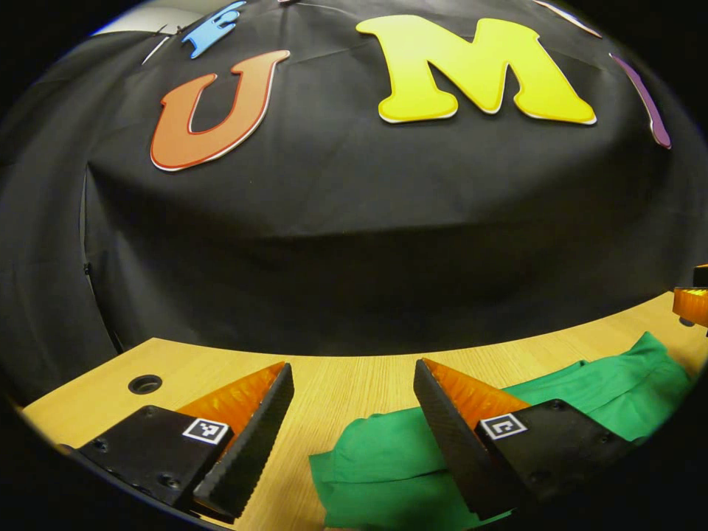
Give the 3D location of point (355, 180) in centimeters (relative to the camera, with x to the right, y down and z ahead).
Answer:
(0.1, -11.6, 26.7)

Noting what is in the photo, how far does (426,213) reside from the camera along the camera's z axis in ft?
0.874

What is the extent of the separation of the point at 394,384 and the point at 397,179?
261mm

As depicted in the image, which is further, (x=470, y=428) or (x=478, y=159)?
(x=478, y=159)

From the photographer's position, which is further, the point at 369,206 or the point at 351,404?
the point at 369,206

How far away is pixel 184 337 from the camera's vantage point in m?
0.344

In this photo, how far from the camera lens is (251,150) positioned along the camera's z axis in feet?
0.885

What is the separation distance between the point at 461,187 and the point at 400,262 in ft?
0.434

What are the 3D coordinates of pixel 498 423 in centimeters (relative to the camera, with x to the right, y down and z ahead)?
(5.3, 6.6, 5.5)

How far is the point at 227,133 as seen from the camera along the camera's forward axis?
26.8cm

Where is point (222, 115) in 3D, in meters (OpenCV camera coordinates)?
(-0.214, -0.279, 0.265)

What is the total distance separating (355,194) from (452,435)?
0.270 meters

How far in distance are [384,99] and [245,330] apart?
1.424 feet

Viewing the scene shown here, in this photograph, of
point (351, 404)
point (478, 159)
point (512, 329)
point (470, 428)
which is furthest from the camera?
point (512, 329)

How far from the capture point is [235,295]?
318 mm

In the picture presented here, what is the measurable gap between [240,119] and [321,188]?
0.200m

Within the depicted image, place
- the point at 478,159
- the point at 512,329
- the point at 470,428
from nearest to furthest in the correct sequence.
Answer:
the point at 470,428, the point at 478,159, the point at 512,329

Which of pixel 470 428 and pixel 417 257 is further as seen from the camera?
pixel 417 257

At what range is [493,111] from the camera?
0.219 m

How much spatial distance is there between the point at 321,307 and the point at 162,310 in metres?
0.322

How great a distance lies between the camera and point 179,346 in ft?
1.031

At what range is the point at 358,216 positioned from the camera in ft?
0.894

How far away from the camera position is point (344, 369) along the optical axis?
25.0cm
